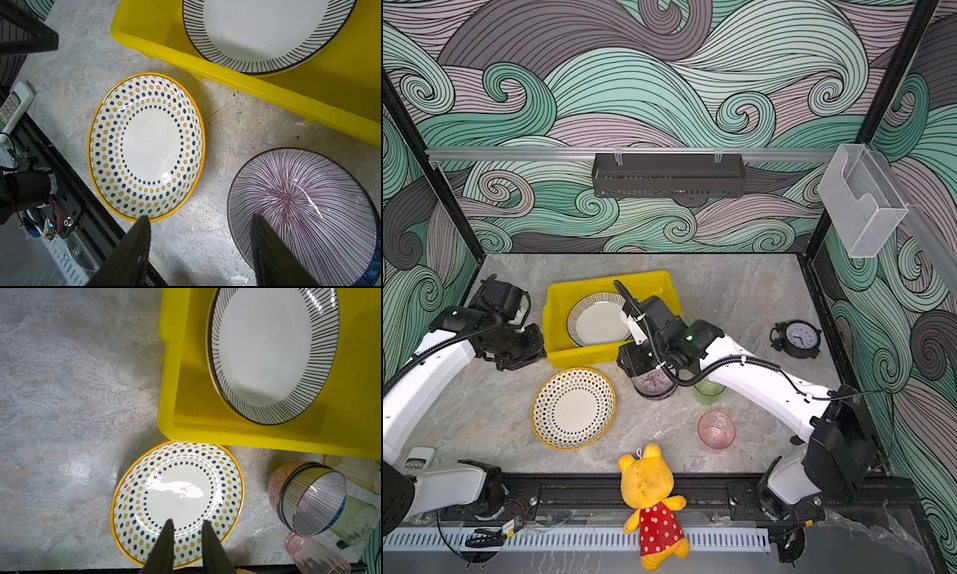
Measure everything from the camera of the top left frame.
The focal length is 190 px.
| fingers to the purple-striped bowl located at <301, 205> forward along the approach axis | 7.5 centimeters |
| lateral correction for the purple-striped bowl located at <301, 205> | right |
